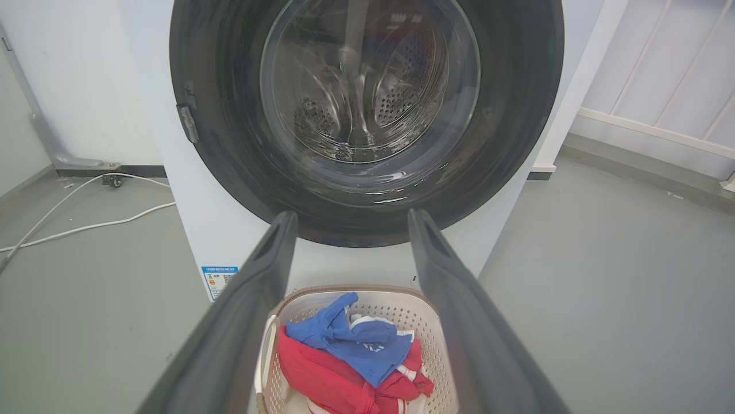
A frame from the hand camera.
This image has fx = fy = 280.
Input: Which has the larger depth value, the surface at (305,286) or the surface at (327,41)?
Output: Comparing the surface at (305,286) with the surface at (327,41), the object at greater depth is the surface at (305,286).
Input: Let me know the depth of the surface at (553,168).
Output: The photo places the surface at (553,168) at a depth of 124.0 centimeters.
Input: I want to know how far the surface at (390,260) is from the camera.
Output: Along the camera's viewing axis, the surface at (390,260) is 58.2 centimeters out.
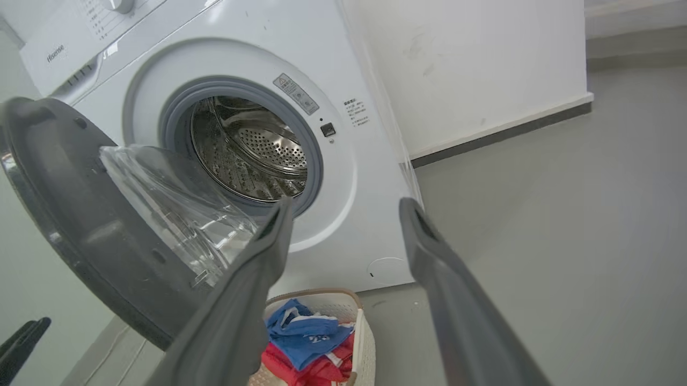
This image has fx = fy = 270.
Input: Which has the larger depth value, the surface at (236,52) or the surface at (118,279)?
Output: Comparing the surface at (236,52) with the surface at (118,279), the object at greater depth is the surface at (236,52).
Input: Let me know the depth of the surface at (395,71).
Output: The photo places the surface at (395,71) at a depth of 91.8 centimeters.
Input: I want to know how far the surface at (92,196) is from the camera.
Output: Along the camera's viewing axis, the surface at (92,196) is 21.8 centimeters out.
